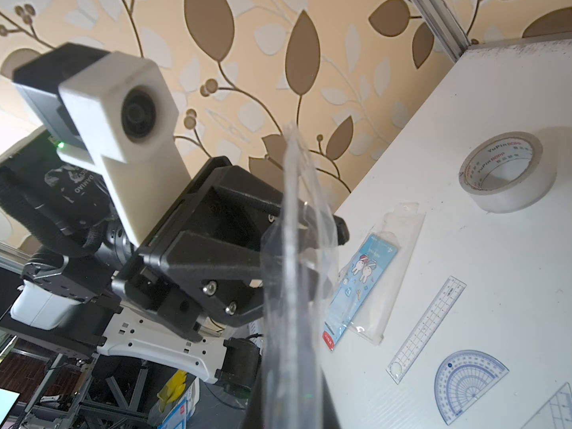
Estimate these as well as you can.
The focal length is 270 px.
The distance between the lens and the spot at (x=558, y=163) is 13.6 in.
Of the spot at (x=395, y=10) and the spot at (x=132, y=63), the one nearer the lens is the spot at (x=132, y=63).
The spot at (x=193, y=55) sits 22.6 in from the camera.
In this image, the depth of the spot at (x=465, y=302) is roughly 13.9 in.
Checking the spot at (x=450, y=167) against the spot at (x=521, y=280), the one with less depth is the spot at (x=521, y=280).
